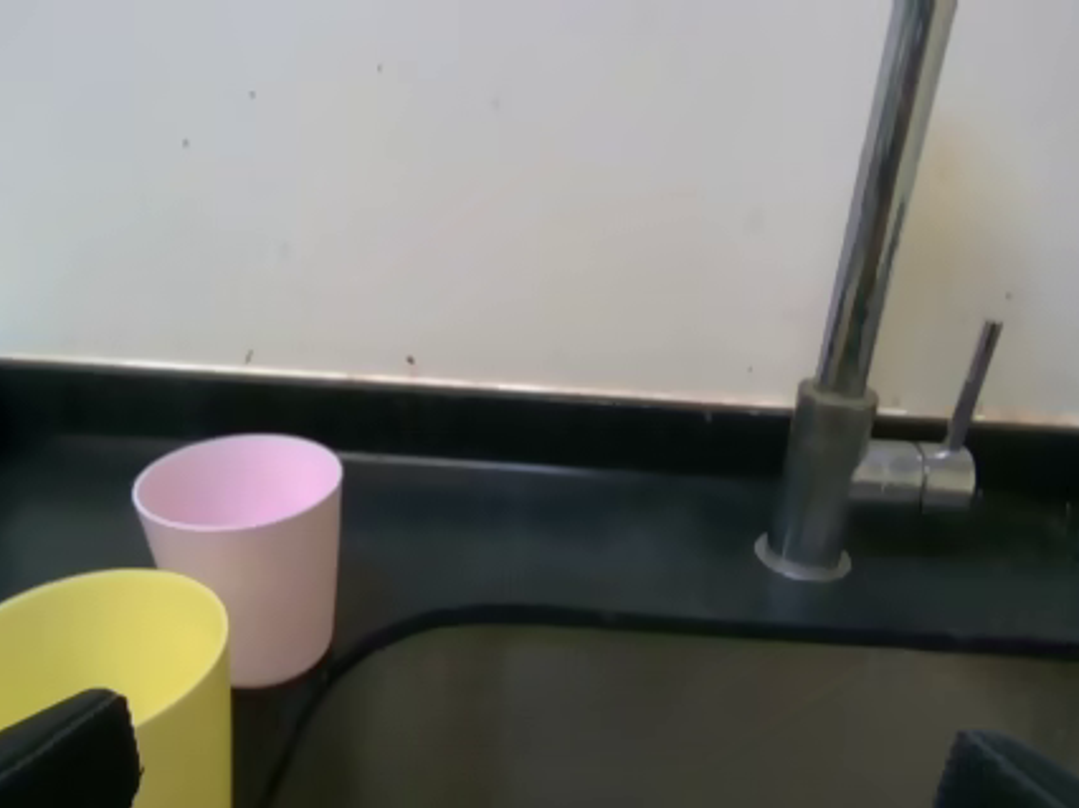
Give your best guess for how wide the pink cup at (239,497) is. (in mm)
64 millimetres
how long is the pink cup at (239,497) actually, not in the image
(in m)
0.10 metres
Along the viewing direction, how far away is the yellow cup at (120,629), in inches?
10 inches
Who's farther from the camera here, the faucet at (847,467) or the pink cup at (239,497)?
the faucet
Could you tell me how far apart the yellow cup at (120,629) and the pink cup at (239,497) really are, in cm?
9 centimetres
